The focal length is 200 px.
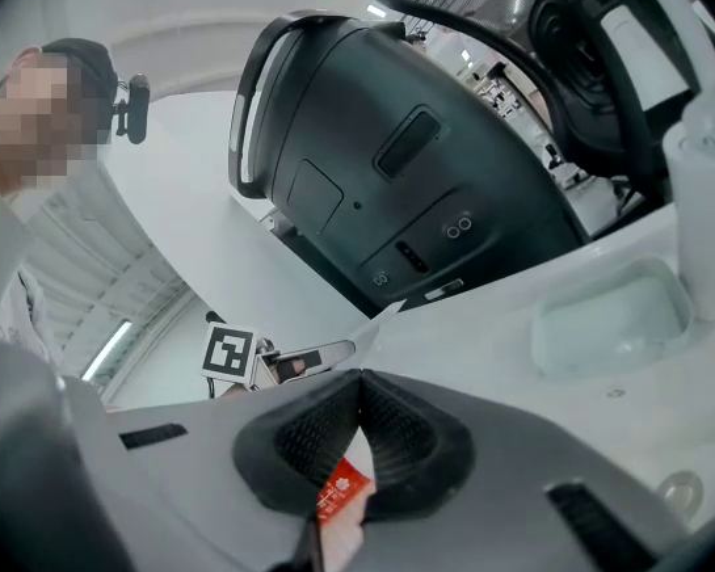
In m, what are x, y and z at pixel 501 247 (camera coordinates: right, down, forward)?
(0.248, -0.064, 0.291)

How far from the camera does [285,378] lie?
215 millimetres

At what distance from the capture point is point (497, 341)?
0.174 m

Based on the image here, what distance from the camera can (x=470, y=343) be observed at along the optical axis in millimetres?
204

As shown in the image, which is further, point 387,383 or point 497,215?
point 497,215

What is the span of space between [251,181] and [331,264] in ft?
1.110

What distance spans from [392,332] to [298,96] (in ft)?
1.551

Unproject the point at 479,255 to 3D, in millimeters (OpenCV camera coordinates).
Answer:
(219, -54, 319)

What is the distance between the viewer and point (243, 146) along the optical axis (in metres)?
0.336

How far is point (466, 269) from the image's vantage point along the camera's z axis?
35.0 centimetres

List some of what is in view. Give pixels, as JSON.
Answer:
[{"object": "small red-and-white scrap", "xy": [339, 501]}]

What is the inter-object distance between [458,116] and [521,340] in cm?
30.1

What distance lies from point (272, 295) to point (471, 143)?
0.489 meters

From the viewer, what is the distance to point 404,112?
23.1 cm

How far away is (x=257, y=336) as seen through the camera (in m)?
0.210

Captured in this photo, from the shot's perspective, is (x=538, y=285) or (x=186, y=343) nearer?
(x=538, y=285)

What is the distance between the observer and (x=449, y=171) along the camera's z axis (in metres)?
0.259

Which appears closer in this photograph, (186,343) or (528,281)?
(528,281)
